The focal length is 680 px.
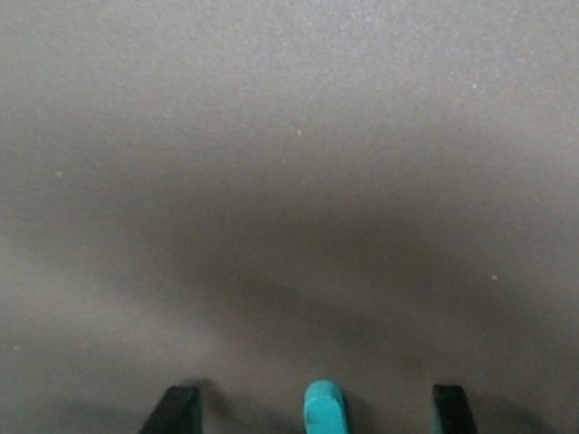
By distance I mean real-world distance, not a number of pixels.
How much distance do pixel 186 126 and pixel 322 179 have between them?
0.106 feet

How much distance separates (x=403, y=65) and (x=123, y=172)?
0.066m

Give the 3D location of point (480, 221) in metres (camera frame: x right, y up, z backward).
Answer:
(0.043, -0.001, -0.151)

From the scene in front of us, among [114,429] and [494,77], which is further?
[114,429]

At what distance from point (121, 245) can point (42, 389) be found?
0.040m

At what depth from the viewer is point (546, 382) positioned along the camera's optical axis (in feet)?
0.524

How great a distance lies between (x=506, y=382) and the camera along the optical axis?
160 millimetres

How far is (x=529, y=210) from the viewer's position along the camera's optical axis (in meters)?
0.150

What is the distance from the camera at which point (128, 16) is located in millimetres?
146

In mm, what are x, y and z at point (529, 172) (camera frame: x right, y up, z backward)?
(54, 10, -148)

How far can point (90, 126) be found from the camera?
0.153m

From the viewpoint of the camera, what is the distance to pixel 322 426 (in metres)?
0.158

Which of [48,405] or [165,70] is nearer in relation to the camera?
[165,70]

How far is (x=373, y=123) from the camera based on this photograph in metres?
0.148

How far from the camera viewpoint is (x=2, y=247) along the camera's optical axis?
161 mm

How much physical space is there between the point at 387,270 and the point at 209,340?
0.045 metres

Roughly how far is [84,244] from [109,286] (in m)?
0.011

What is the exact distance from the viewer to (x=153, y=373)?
0.166 m

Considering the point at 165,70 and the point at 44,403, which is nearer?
the point at 165,70

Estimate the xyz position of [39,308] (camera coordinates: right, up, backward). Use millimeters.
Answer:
(-57, -21, -164)

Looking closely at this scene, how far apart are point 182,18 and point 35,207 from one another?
54 millimetres
